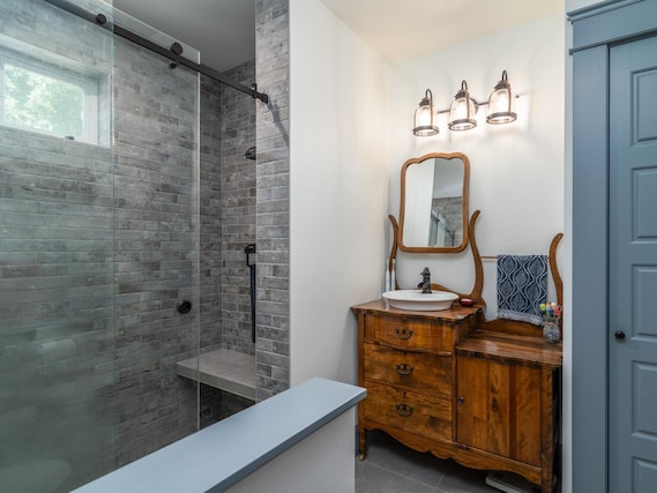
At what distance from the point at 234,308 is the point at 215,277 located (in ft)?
1.02

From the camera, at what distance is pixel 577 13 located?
1.71m

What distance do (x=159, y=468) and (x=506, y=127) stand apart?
264 centimetres

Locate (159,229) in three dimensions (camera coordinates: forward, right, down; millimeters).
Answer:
(2316, -1061, -109)

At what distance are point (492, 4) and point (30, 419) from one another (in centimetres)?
322

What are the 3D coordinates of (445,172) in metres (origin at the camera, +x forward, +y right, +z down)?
(2.67, 0.86, -0.55)

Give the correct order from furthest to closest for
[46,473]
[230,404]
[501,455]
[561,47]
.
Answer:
[230,404] → [561,47] → [501,455] → [46,473]

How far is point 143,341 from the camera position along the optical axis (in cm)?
224

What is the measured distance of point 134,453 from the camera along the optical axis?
6.89 feet

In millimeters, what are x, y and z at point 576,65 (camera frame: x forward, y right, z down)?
(1728, 1197, -873)

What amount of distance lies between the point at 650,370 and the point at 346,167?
1.91 meters

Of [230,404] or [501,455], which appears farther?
[230,404]

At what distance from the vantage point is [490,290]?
8.13 ft

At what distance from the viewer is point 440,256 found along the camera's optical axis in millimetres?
2703

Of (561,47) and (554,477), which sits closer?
(554,477)

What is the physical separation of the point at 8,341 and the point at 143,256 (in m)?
0.84

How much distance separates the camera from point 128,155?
7.44 feet

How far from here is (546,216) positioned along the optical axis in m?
2.29

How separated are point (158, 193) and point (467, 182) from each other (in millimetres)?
2086

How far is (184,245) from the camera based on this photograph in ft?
7.82

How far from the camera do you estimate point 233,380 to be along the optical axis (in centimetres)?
237

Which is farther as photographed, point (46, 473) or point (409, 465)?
point (409, 465)

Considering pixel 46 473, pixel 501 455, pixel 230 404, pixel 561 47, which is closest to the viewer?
pixel 46 473
